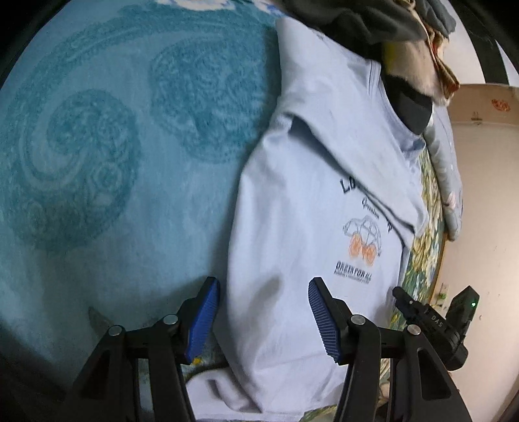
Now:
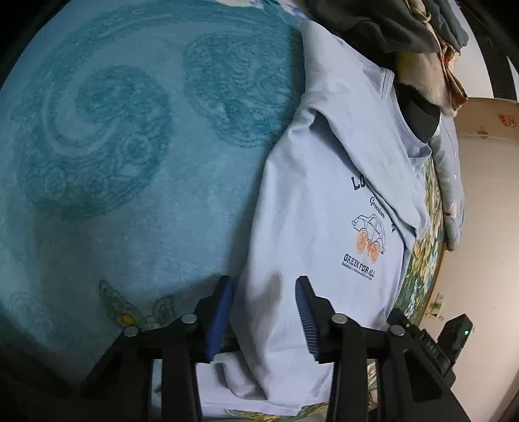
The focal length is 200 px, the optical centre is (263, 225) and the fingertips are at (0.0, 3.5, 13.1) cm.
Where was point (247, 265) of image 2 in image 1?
[228, 286]
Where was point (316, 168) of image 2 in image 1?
[298, 177]
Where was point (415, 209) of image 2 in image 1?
[411, 206]
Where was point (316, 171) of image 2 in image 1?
[298, 179]
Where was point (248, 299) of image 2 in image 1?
[232, 317]
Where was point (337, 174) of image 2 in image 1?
[323, 180]
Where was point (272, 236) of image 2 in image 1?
[253, 254]
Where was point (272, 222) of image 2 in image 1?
[251, 239]
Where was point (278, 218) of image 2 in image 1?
[258, 235]
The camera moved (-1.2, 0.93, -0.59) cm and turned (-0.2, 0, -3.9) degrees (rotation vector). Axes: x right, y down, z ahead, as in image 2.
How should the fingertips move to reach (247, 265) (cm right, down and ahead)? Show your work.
Same point in image 1: (228, 286)
Lens distortion: too large to triangulate
Estimated depth ≈ 11.4 cm
Right of the camera = (x − centre x) × depth ÷ focal length = (247 − 263) × 11.4 ÷ 200 = -0.9 cm
Down from the camera = (y − centre y) × depth ÷ focal length = (265 − 225) × 11.4 ÷ 200 = 2.3 cm
From the fingertips = (right, down, depth) − fingertips = (-0.9, 2.3, 11.4) − (0.0, 3.5, 13.1) = (-0.9, -1.2, -1.7) cm
Between the fingers? maybe
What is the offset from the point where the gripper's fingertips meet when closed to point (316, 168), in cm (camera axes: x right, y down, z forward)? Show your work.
Same point in image 1: (298, 177)
Lens distortion: too large to triangulate
Estimated depth ≈ 13.3 cm
Right of the camera ≈ 3.8 cm
Down from the camera ≈ -3.9 cm
From the fingertips = (right, down, depth) − fingertips = (3.8, -3.9, 13.3) − (0.0, 3.5, 13.1) = (3.8, -7.4, 0.2) cm
Between the fingers? no
